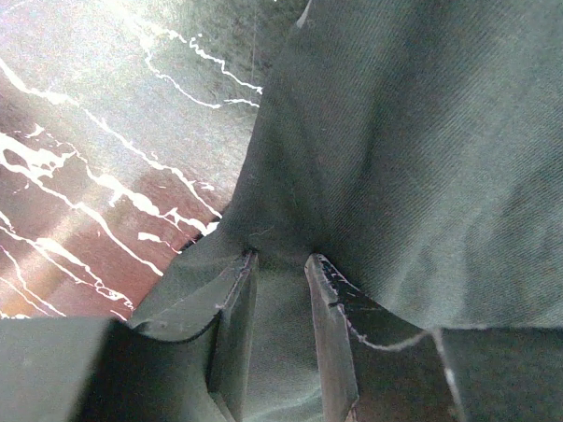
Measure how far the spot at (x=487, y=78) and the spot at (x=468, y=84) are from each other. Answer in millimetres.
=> Approx. 5 millimetres.
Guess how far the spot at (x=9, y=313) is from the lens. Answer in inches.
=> Approx. 10.1 inches.
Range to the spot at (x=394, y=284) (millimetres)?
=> Approx. 138 millimetres.
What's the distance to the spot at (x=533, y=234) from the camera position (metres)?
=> Approx. 0.117 metres.
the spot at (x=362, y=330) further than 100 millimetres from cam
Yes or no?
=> No.
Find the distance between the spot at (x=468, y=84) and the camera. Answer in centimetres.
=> Approx. 9.5 centimetres.
